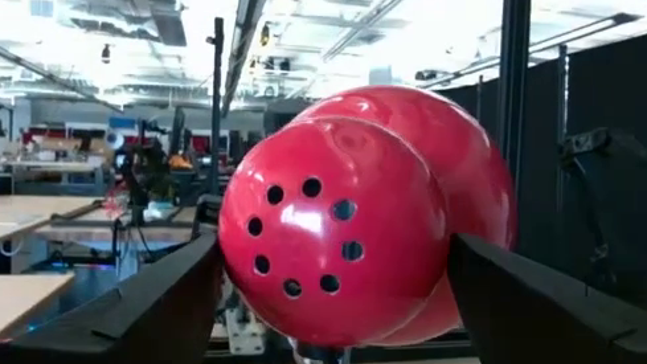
[request] How should I move — left/right, up/down — so the gripper aims at the glossy red lamp shade at (376, 176) in inches?
[reply] For a straight-on approach to the glossy red lamp shade at (376, 176), shift the end effector 0 inches right and 1 inch up.
